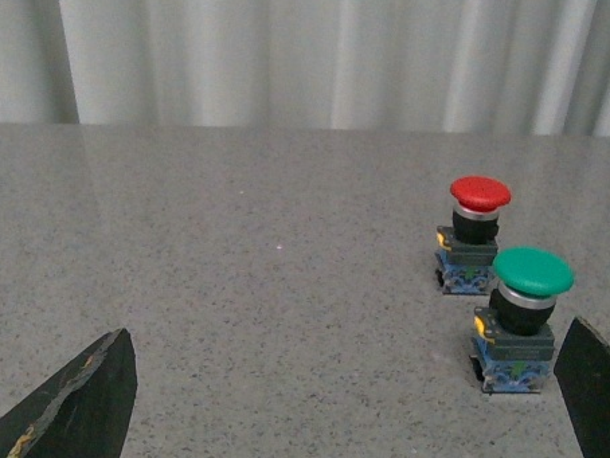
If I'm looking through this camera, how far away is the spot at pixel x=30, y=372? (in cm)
Approx. 30.2 cm.
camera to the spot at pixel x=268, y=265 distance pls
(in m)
Approx. 0.406 m.
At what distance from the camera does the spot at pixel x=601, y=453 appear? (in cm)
Approx. 8.9 cm.
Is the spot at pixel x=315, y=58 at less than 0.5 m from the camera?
No.
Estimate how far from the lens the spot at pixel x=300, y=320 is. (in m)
Approx. 0.349 m.
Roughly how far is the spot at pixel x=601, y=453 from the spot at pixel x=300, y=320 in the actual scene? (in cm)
Approx. 26.5 cm.
